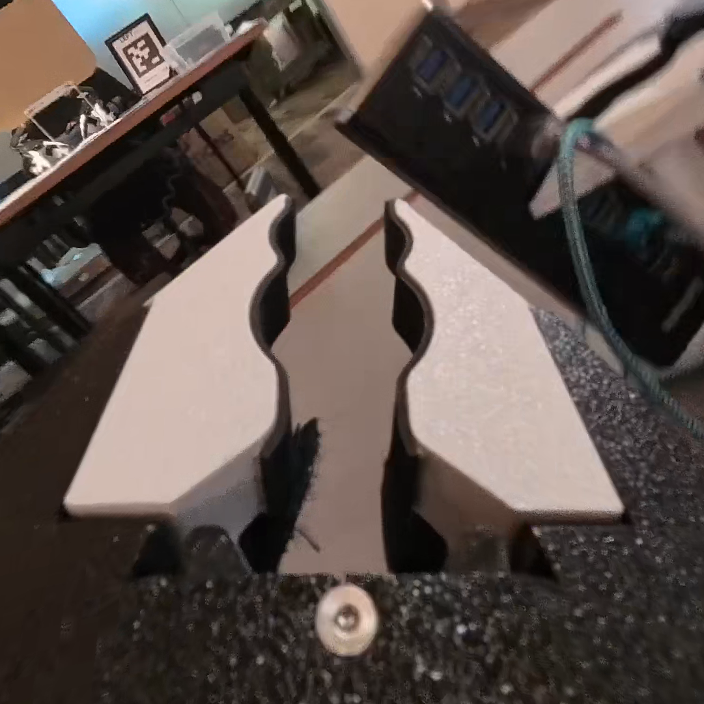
1. Is pixel (154, 361) less than 20 centimetres out from the lens?
[A] Yes
[B] No
[A] Yes
2. What's the distance between pixel (361, 474) and pixel (443, 113)?
[A] 27.3 centimetres
[B] 19.4 centimetres
[B] 19.4 centimetres
3. farther from camera: pixel (443, 113) or pixel (361, 474)?
[A] pixel (361, 474)
[B] pixel (443, 113)
[A] pixel (361, 474)
4. Need depth of pixel (584, 155) from the camera.
[A] 7.7 centimetres
[B] 16.8 centimetres
[B] 16.8 centimetres
